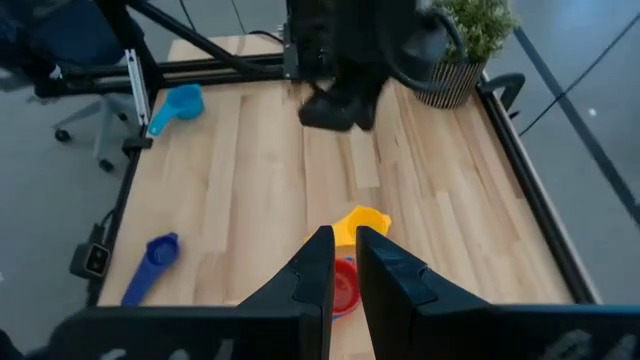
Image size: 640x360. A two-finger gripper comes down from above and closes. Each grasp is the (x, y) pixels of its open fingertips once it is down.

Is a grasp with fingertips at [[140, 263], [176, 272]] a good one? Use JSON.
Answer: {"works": true}

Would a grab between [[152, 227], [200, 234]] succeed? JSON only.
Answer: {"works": false, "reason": "slips"}

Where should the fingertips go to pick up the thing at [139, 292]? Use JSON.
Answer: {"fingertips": [[140, 254], [188, 256]]}

